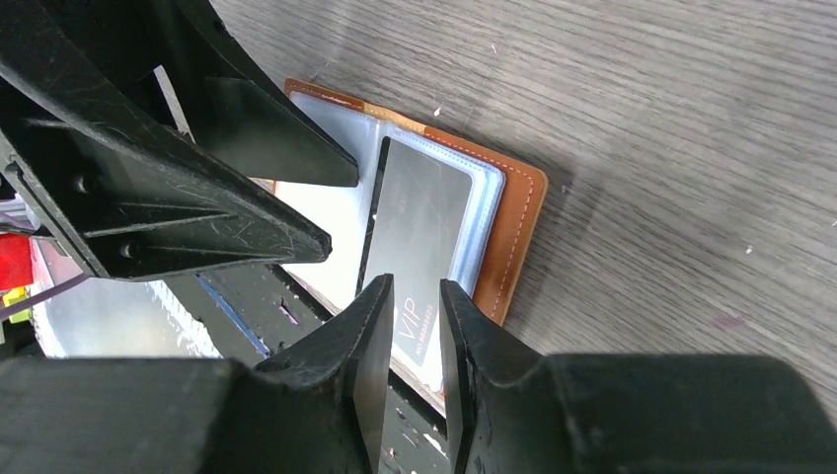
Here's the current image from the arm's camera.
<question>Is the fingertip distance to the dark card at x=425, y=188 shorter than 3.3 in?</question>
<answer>Yep.</answer>
